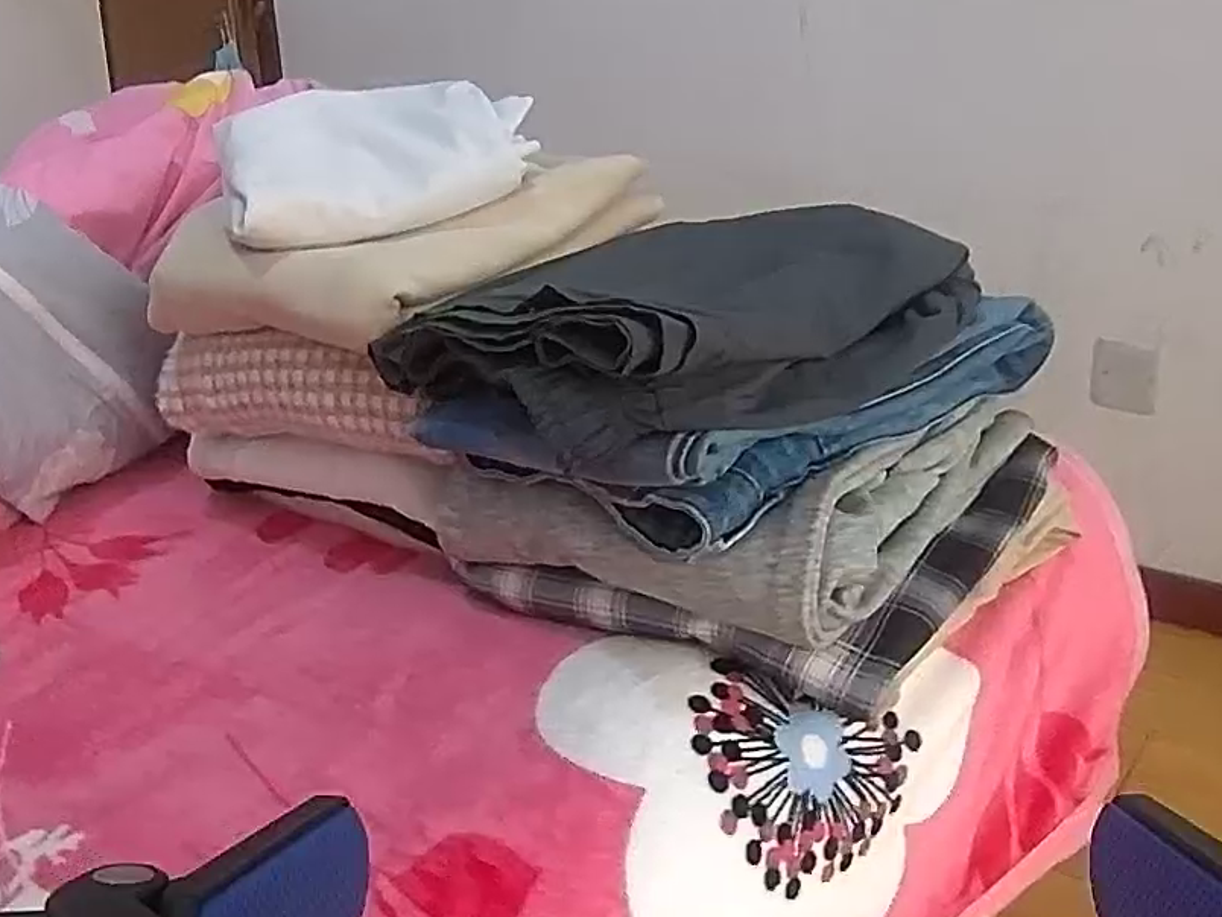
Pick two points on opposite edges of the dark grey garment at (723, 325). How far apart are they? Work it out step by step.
Real span ≈ 28.2 cm
Opposite edges: (395, 389), (973, 277)
Span in the image = sqrt((973 - 395)^2 + (389 - 277)^2) = 589 px
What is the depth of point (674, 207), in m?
1.576
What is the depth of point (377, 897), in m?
0.385
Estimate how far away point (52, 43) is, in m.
2.273
